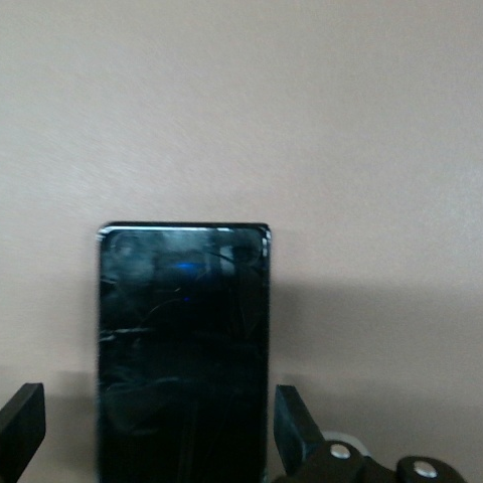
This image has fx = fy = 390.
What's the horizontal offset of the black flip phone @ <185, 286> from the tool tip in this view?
right by 1.0 cm
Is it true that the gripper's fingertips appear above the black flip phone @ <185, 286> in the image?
no
